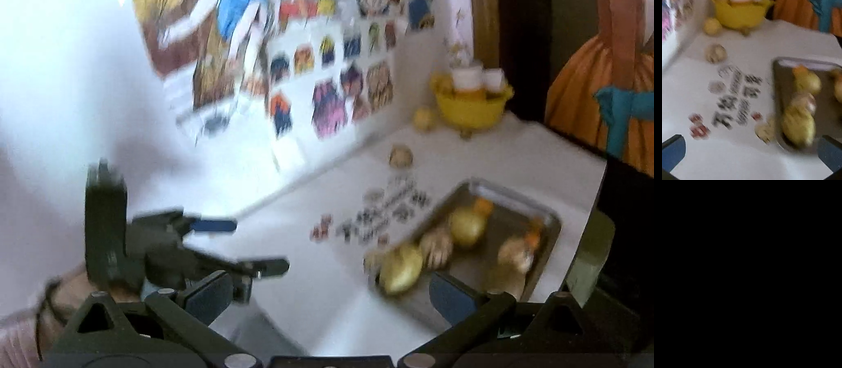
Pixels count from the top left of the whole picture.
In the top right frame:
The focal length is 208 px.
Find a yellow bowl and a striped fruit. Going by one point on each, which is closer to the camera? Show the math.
Yellow bowl: pixel (740, 13), depth ~ 62.0 cm
Striped fruit: pixel (716, 54), depth ~ 48.2 cm
Comparison: 48.2 < 62.0
Answer: striped fruit
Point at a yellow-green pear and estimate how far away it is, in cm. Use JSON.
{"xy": [798, 126], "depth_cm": 30.3}
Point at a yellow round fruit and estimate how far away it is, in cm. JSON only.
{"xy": [808, 82], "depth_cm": 39.9}
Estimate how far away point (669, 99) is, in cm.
37.4
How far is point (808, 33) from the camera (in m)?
0.743
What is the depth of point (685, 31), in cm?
50.8
